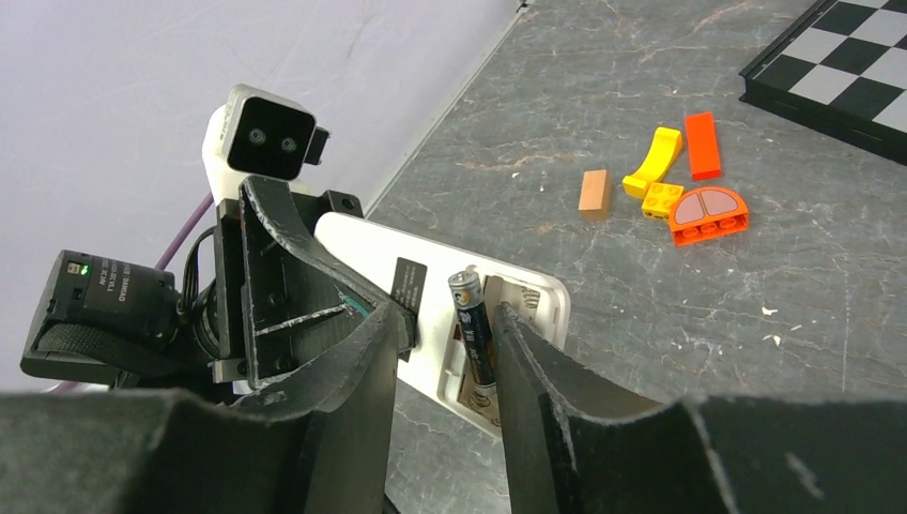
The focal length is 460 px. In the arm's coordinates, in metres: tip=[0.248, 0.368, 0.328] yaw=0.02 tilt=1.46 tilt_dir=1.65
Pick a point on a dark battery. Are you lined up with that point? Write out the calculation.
Dark battery: pixel (464, 281)
Going straight down, the gripper lands at: (457, 319)
Gap right in the picture ≈ 0.010 m
Gap up in the picture ≈ 0.006 m
Picture right, in the arm's axes = (cos(yaw), sin(yaw)) = (cos(0.02), sin(0.02)) = (1.000, 0.020)
Picture up, in the arm's axes = (-sin(yaw), cos(yaw)) = (-0.020, 1.000)
Move = gap right · picture right + gap up · picture up = 0.010 · (1.000, 0.020) + 0.006 · (-0.020, 1.000) = (0.010, 0.006) m
Goal = tip + move = (0.248, 0.368) + (0.010, 0.006) = (0.258, 0.374) m
Length of the move = √(0.010² + 0.006²) = 0.012 m
Lined up (within 0.02 m)? 0.012 < 0.02, so yes
